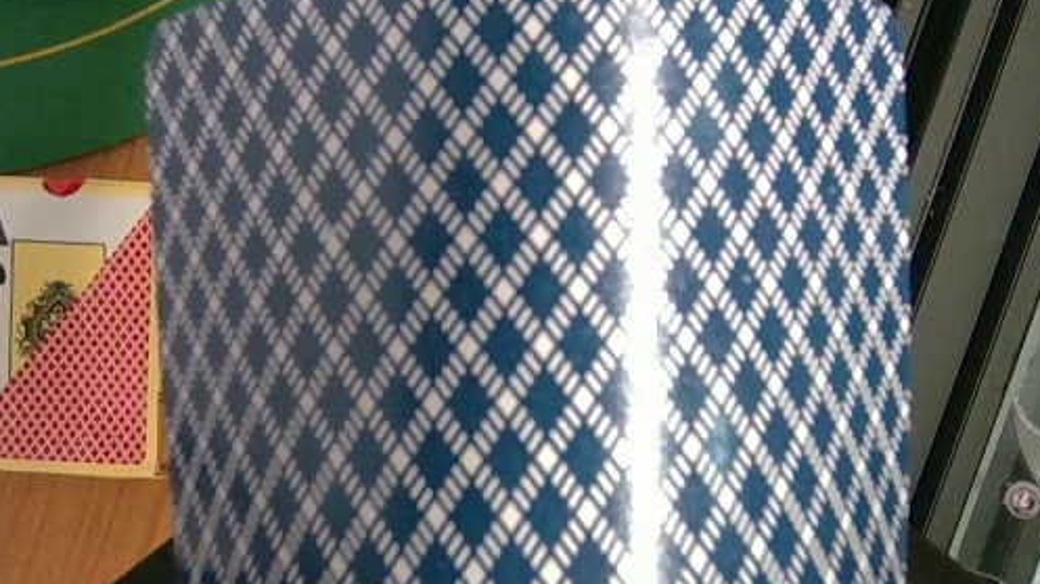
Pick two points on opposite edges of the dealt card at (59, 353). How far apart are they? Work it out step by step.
Real span ≈ 9.1 cm
Edges: (57, 472), (63, 179)
Span in the image = √((63 − 57)² + (472 − 179)²) = 293 px
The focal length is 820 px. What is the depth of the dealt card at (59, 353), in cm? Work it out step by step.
Depth = focal length × real span ÷ span in the image = 820 × 9.1 ÷ 293 = 25.5 cm
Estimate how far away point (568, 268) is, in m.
0.04
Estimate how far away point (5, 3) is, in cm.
26.7
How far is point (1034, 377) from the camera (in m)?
0.28
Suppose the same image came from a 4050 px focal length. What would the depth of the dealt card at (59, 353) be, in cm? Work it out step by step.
Depth = focal length × real span ÷ span in the image = 4050 × 9.1 ÷ 293 = 125.8 cm
